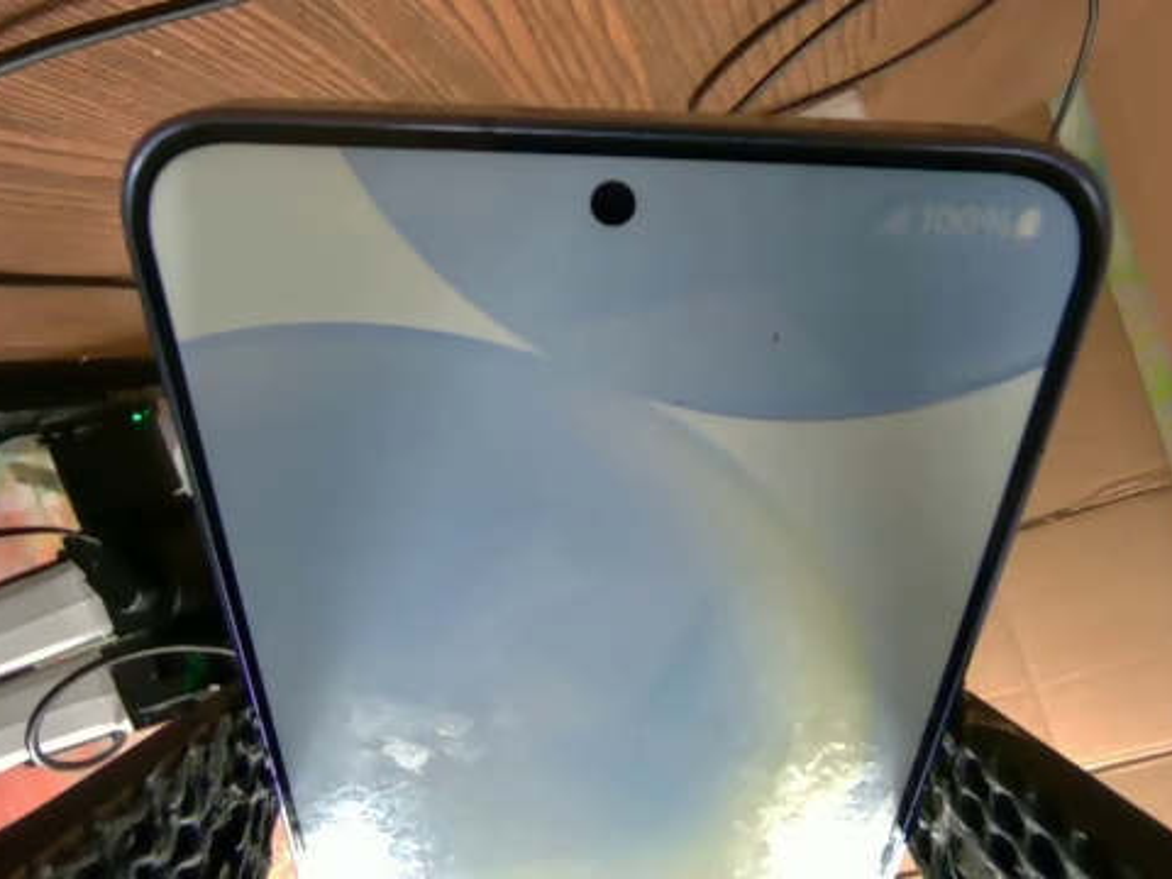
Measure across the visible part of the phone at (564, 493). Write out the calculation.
Actual span ≈ 7.5 cm
Endpoints: (195, 492), (1022, 496)
Span in the image = √((1022 - 195)² + (496 - 492)²) = 827 px
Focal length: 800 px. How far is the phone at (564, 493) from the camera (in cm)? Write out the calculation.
Depth = focal length × actual span / span in the image = 800 × 7.5 / 827 = 7.3 cm
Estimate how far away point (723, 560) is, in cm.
7.5
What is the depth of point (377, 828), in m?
0.095
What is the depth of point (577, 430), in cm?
6.9
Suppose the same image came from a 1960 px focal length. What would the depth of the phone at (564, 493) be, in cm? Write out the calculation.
Depth = focal length × actual span / span in the image = 1960 × 7.5 / 827 = 17.8 cm
